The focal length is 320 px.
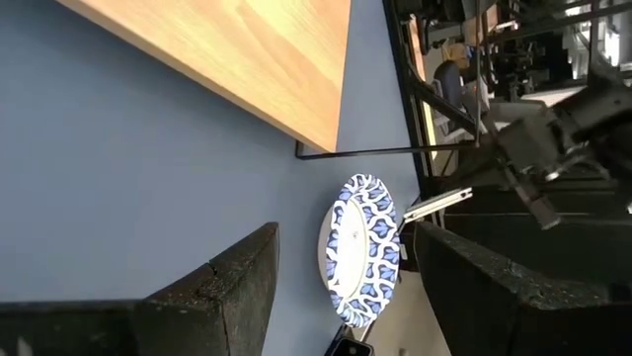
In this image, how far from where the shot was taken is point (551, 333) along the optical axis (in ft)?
0.169

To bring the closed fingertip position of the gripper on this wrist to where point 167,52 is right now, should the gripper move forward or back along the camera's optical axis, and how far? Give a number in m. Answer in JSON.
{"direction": "forward", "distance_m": 0.076}

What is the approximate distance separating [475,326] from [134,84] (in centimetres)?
22.5

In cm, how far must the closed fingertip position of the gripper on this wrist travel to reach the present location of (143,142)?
16.7

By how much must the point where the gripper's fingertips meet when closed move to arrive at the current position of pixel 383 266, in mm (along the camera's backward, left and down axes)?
(-304, -74, 90)

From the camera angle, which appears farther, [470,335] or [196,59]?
[196,59]

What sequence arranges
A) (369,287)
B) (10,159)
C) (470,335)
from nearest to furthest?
1. (470,335)
2. (10,159)
3. (369,287)

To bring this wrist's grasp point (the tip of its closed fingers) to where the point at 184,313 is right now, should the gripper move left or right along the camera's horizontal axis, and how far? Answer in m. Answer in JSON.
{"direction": "left", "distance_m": 0.029}

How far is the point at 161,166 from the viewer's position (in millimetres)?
220

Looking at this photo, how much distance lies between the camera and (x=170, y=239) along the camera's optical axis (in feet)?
0.741

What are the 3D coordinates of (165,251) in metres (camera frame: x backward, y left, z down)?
(-0.222, 0.107, 0.049)

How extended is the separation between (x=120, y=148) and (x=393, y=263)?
0.334 meters

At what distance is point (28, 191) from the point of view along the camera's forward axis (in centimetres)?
16.2

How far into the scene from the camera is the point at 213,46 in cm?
21.2

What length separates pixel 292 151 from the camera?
0.341 meters

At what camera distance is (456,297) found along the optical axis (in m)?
0.080

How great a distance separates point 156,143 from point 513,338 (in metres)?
0.222

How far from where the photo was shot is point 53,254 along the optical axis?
171mm

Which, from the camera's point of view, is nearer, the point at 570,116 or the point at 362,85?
the point at 570,116

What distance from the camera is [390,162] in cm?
58.9

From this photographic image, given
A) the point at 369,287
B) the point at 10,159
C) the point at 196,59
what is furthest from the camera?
the point at 369,287

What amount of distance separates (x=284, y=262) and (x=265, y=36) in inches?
8.39

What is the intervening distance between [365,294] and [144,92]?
32.2 cm

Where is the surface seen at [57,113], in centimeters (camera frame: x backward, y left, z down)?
(-17.2, 14.2, -3.7)

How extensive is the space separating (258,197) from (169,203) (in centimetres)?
8.8

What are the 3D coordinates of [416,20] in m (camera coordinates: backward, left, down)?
(-0.632, -0.194, -0.321)
